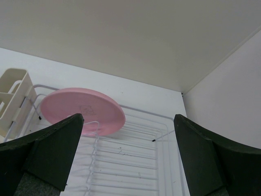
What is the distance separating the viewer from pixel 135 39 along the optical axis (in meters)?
0.506

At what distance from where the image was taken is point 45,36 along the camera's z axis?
485mm

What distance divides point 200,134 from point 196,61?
21.87 inches

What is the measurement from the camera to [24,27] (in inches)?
18.08

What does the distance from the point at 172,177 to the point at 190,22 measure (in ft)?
1.548

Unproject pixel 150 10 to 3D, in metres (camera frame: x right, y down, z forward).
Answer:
(0.043, -0.233, 0.427)

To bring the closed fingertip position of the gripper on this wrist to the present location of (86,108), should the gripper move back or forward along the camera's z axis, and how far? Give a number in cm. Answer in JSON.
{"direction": "forward", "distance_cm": 21.8}

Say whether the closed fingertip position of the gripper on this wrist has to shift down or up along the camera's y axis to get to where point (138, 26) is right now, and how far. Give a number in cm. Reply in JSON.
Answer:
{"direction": "up", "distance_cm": 22.4}

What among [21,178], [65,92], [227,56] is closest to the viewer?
[21,178]

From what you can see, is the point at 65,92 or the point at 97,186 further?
the point at 97,186

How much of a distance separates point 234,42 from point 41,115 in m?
0.642

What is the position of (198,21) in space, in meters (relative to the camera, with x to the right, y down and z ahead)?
(0.185, -0.218, 0.459)

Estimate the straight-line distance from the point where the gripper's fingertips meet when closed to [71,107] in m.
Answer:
0.253

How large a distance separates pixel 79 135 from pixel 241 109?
20.53 inches

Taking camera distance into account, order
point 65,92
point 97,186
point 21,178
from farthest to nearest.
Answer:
point 97,186
point 65,92
point 21,178

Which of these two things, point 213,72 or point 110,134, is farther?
point 213,72

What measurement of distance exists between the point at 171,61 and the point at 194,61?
8.7 cm

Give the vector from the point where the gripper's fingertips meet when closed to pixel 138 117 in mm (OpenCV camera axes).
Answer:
(21, 54, 422)

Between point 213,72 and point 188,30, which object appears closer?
point 188,30

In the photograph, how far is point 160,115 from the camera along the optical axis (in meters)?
0.611

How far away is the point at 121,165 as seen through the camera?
0.461 meters

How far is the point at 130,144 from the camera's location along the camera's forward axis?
50.7 centimetres

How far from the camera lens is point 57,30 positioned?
46.8cm

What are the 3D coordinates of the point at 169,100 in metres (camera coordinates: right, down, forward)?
(0.150, 0.016, 0.681)

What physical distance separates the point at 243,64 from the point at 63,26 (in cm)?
57.4

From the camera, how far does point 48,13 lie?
1.399 ft

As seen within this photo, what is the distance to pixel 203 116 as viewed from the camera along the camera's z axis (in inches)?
24.85
